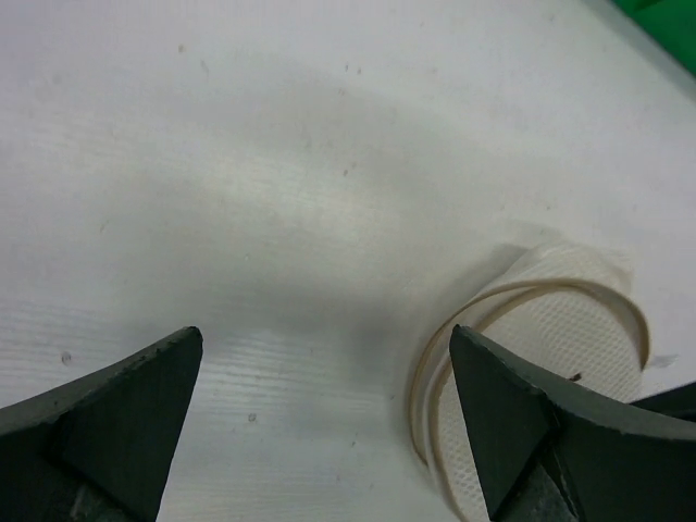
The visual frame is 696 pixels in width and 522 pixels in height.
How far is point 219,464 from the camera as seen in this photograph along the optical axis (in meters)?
0.22

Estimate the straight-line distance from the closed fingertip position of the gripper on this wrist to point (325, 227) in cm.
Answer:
9.6

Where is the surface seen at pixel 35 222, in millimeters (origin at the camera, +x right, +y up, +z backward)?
(-136, 18, -178)

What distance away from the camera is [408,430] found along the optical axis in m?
0.26

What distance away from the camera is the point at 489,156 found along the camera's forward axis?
0.912 feet

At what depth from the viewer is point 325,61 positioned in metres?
0.23

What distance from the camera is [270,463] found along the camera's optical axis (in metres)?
0.23

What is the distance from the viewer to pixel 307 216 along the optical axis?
228 mm

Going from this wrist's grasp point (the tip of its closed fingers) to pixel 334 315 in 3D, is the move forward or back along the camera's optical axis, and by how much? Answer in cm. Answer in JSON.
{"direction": "forward", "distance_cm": 9.0}

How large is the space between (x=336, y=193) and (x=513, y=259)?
0.451 ft

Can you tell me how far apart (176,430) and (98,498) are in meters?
0.04

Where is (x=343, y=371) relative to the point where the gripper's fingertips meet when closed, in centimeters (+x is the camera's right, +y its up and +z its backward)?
(0.1, -3.7, -9.4)

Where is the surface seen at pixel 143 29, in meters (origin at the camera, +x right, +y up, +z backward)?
(-0.097, 0.107, -0.191)

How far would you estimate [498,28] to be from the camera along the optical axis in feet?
0.91

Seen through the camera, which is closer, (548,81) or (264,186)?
(264,186)

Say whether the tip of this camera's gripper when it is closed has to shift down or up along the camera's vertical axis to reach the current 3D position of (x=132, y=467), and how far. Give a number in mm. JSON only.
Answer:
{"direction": "down", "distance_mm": 23}

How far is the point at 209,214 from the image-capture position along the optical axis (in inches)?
8.16

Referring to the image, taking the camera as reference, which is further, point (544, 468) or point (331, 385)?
point (331, 385)

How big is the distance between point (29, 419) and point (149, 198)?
0.14 m

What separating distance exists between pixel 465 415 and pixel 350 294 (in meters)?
0.12

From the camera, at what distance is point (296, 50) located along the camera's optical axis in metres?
0.22

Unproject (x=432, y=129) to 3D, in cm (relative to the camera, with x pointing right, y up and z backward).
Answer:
(4.7, 8.2, -25.8)

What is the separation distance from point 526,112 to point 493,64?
0.04 m

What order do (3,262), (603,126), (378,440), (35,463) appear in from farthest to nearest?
(603,126) > (378,440) > (3,262) > (35,463)

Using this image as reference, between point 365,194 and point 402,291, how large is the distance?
0.06 m

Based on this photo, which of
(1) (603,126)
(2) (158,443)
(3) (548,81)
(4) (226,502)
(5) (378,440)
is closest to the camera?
(2) (158,443)

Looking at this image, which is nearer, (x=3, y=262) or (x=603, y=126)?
(x=3, y=262)
